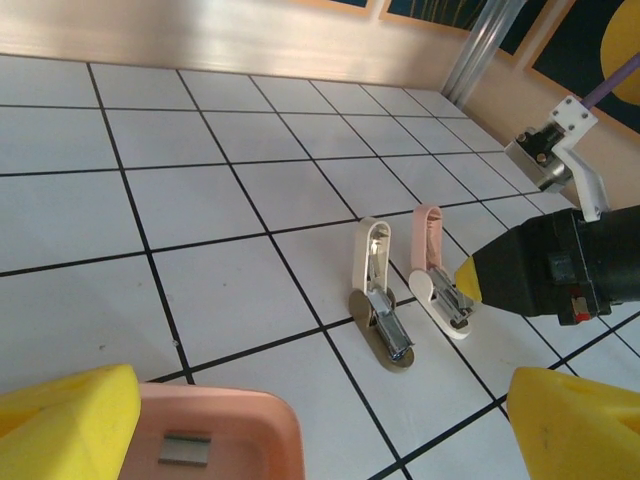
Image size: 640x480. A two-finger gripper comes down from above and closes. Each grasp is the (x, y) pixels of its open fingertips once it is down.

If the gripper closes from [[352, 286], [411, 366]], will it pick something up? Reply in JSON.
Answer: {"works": false, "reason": "finger_hits_object"}

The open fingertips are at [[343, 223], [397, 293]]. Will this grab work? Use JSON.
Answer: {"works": true}

